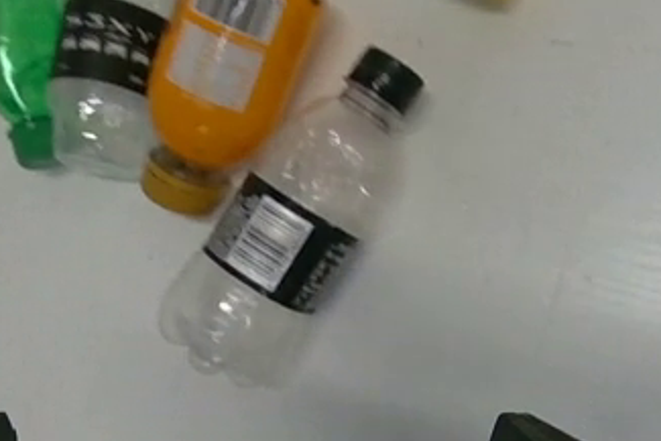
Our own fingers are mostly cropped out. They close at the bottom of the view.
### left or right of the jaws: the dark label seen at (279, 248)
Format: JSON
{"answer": "right"}

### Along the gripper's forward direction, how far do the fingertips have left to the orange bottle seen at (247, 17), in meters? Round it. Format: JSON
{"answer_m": 0.23}

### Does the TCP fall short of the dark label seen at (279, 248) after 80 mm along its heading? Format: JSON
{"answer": true}

